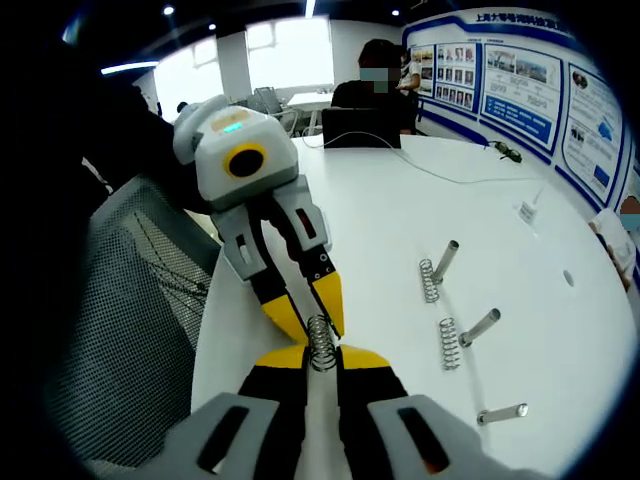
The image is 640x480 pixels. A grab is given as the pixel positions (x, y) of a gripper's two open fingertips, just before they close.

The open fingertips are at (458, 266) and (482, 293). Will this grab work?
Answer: No

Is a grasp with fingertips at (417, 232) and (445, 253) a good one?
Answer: No

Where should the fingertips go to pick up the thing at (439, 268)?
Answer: [[433, 261], [454, 264]]

